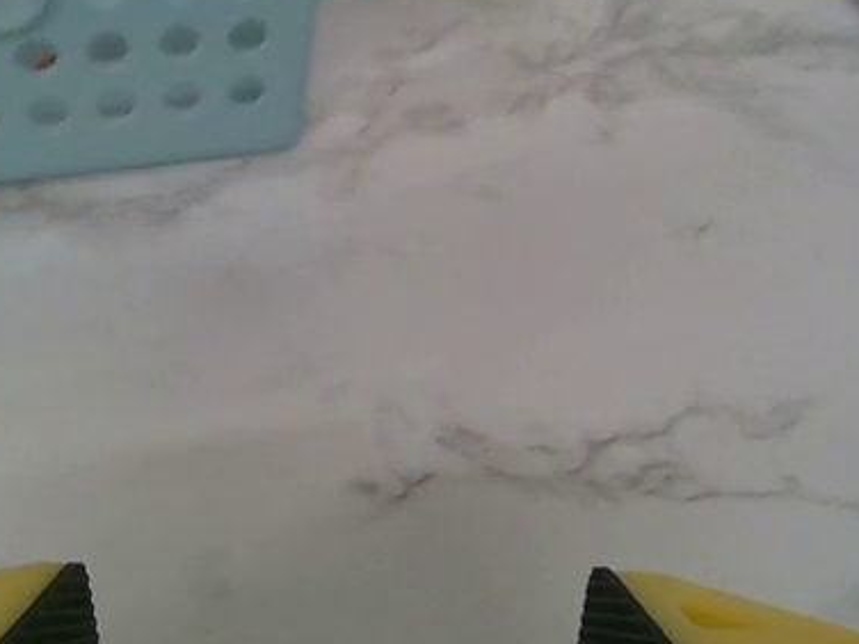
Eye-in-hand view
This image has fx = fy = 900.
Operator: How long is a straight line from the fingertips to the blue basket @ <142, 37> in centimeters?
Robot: 12.8
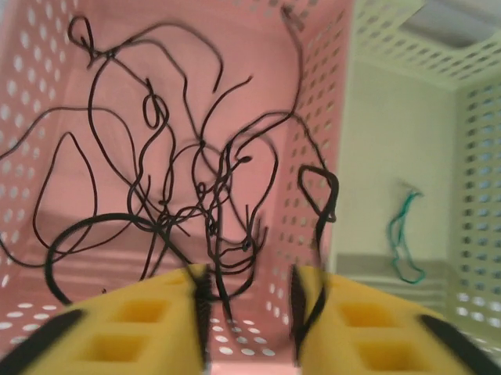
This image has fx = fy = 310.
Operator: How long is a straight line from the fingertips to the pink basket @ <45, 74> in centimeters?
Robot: 20.4
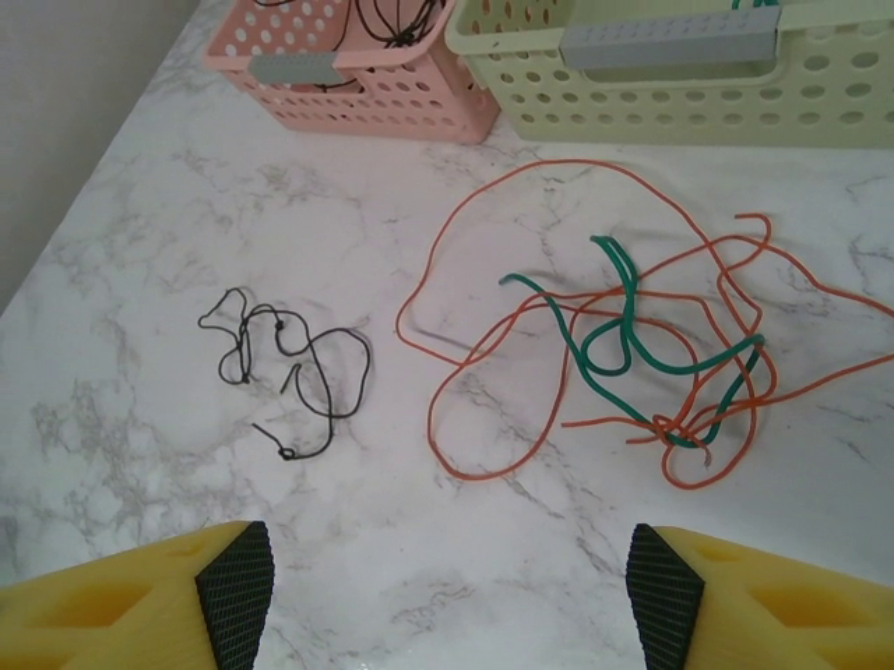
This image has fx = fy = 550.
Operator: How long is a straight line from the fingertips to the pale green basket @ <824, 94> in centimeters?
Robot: 23.1
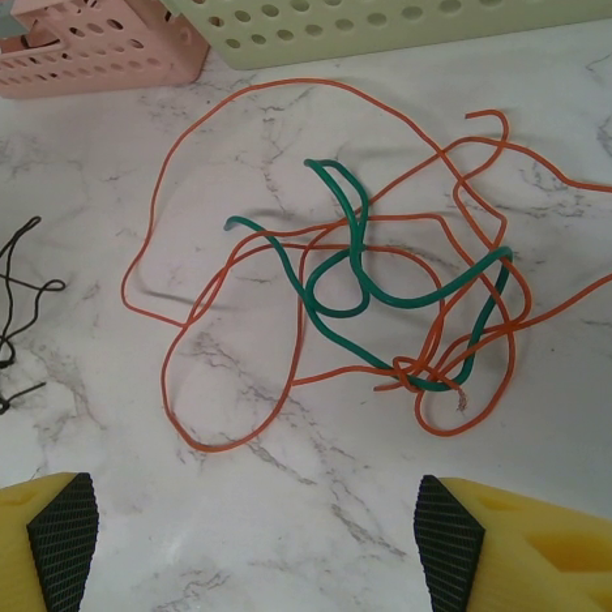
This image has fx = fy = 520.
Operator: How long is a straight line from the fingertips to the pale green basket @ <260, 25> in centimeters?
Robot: 21.5
